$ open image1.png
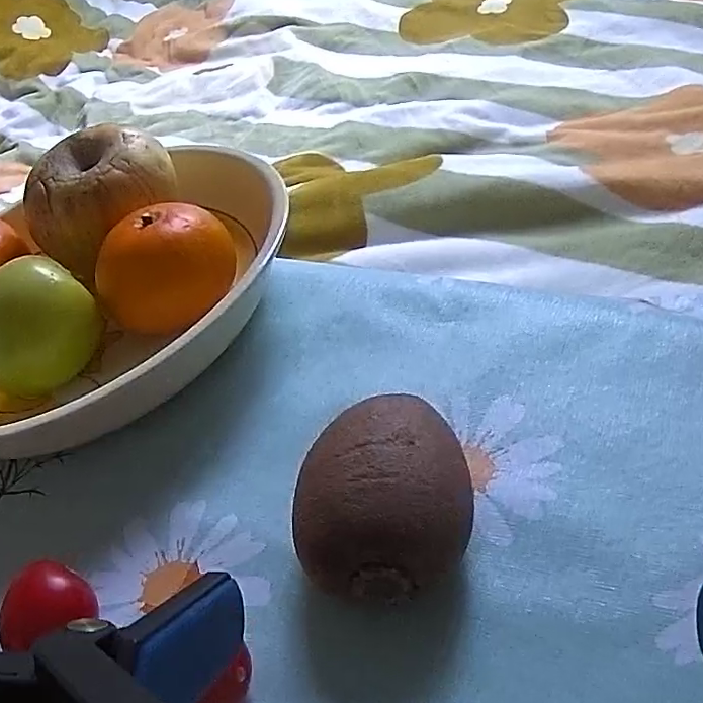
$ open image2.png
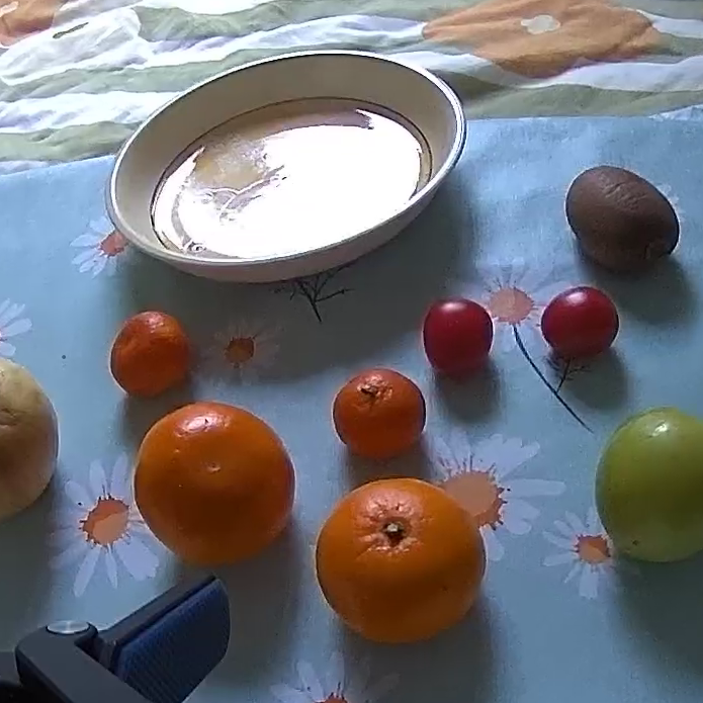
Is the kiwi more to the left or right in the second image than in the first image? right
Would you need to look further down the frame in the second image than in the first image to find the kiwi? no
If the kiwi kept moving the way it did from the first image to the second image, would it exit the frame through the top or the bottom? the top
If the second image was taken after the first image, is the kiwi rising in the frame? yes
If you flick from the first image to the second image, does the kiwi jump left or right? right
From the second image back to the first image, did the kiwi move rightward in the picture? no
